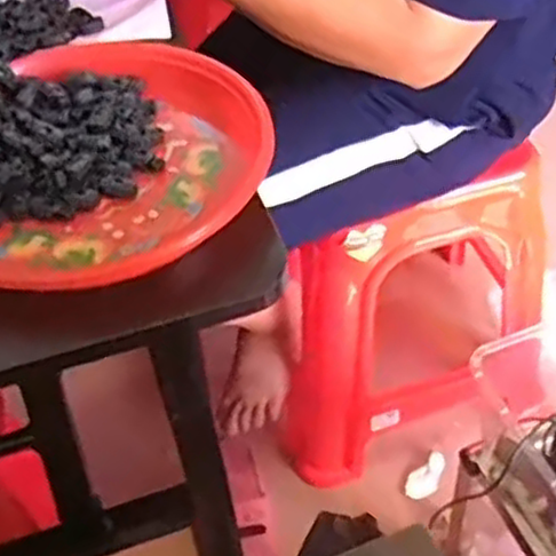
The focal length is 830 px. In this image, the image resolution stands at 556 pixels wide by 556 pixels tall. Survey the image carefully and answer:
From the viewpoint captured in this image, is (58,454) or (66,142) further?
(58,454)

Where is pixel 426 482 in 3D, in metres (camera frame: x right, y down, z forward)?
(0.219, 0.299, 1.238)

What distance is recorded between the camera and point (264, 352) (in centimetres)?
121.4

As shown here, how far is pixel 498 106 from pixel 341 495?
66.1 cm

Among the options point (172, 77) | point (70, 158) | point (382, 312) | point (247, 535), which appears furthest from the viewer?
point (382, 312)

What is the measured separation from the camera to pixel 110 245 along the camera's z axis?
519mm

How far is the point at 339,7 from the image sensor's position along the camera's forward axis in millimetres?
699

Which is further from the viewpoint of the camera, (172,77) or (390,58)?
(390,58)

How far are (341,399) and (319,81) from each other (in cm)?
55.9

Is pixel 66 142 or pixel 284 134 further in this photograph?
pixel 284 134

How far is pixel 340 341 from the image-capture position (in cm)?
123.3

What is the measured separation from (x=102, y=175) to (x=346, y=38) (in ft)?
0.909

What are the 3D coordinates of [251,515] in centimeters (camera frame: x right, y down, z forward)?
(-3.6, 32.7, 118.3)

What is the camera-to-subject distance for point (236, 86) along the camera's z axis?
0.595 metres

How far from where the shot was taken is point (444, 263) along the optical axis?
1589 mm

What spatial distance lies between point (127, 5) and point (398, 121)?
0.304 metres

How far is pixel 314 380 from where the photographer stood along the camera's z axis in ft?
4.080

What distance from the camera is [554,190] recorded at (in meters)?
2.109

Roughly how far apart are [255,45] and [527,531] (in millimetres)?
575

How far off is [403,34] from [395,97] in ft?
0.477

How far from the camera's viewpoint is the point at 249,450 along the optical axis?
123.4 cm

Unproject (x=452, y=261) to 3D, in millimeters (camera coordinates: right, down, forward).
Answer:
(334, -32, 1575)

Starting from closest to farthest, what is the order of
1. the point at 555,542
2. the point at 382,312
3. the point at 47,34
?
the point at 47,34 → the point at 555,542 → the point at 382,312
